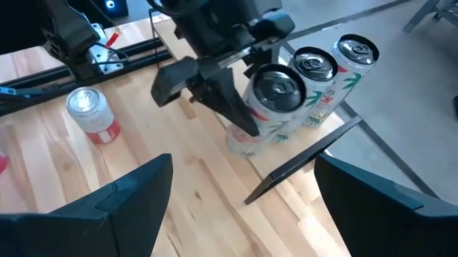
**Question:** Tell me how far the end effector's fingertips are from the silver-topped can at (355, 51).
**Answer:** About 273 millimeters.

